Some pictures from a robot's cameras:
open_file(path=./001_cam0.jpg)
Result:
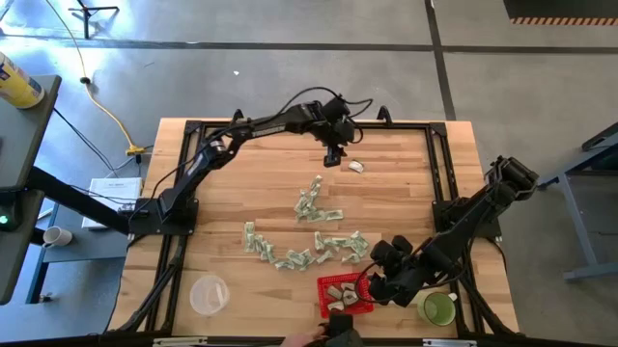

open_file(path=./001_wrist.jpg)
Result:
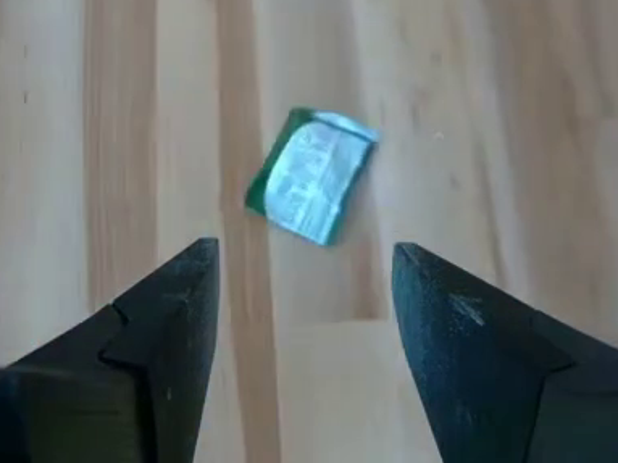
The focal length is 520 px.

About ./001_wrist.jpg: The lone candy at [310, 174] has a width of 3.6 cm.
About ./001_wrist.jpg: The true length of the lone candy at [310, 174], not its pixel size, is 5.3 cm.
